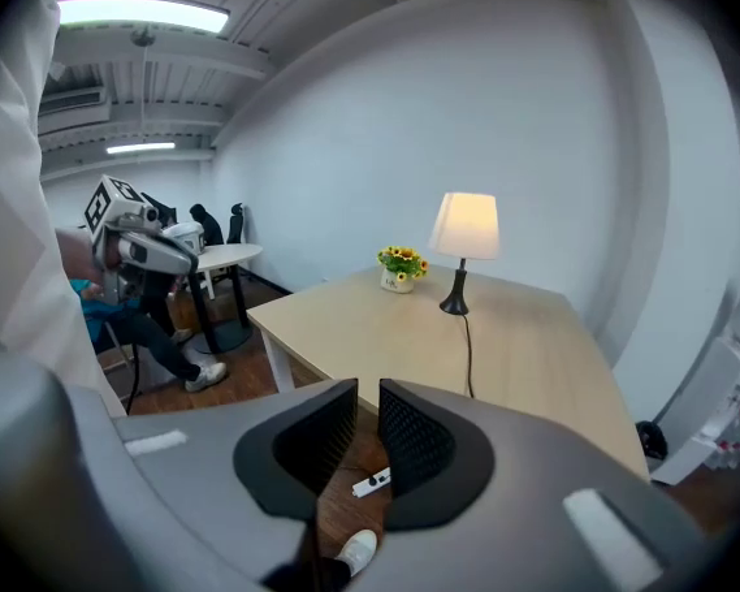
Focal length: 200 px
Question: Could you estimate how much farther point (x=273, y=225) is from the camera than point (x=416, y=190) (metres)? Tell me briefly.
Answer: It's 0.92 meters deeper.

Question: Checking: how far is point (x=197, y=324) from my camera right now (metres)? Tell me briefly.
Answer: I'd estimate 1.48 meters.

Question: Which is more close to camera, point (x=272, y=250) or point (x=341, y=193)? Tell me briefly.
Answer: Point (x=341, y=193).

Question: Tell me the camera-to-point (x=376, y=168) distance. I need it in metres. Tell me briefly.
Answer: That's 1.12 meters.

